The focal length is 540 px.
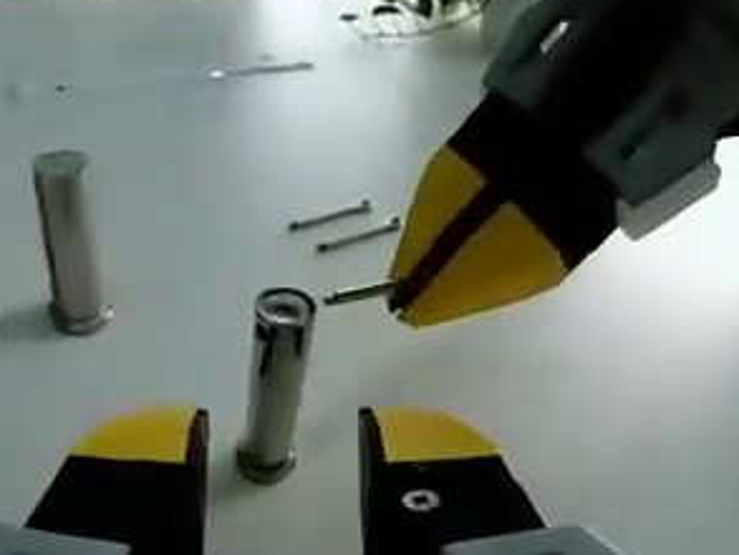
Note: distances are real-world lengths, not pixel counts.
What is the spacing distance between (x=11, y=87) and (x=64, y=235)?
304 millimetres

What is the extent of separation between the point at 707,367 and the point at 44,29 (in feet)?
2.331

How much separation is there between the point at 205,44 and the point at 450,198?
486mm

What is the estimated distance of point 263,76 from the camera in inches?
17.74

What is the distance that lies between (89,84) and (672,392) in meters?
0.447

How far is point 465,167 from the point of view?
14.8 centimetres

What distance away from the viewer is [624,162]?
0.412ft

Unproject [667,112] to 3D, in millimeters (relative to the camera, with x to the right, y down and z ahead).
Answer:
(80, -38, 121)

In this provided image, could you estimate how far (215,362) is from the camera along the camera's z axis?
0.594 ft

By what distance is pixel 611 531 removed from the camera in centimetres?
15.0

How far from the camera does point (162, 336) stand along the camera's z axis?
0.183 m

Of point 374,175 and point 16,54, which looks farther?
point 16,54

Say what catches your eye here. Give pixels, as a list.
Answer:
- thin cotter pin (354, 293)

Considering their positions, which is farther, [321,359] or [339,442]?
[321,359]

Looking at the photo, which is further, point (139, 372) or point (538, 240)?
point (139, 372)

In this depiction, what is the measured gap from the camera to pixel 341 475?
6.11 inches

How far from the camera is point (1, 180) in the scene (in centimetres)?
23.7

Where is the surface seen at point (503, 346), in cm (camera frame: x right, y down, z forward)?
(5.6, 3.0, 21.7)
